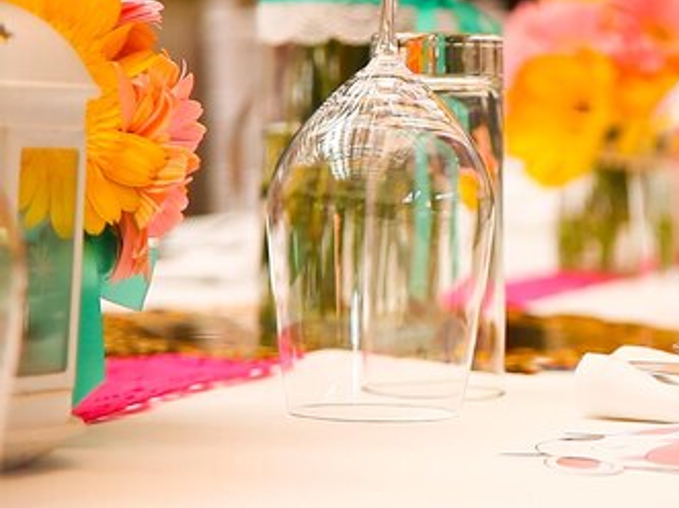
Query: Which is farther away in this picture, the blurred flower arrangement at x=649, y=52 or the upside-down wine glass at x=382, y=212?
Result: The blurred flower arrangement.
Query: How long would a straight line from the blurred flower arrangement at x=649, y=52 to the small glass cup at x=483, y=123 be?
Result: 0.4 m.
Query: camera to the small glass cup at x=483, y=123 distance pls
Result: 1.3 m.
